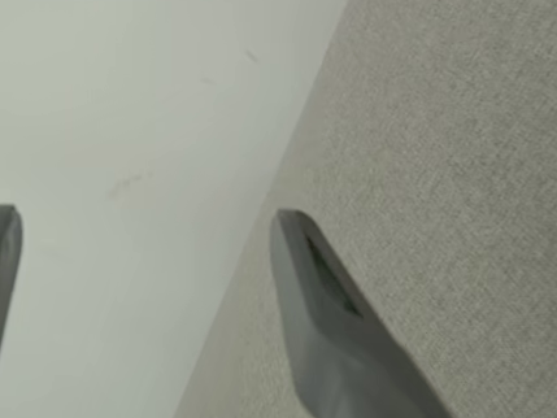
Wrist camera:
[INFO] measured distance the surface at (143, 262) to the surface at (7, 160): 18.1 centimetres
[INFO] the surface at (92, 404) → the surface at (340, 401) length: 76.4 centimetres
[INFO] estimated depth of the surface at (143, 262): 67.0 centimetres
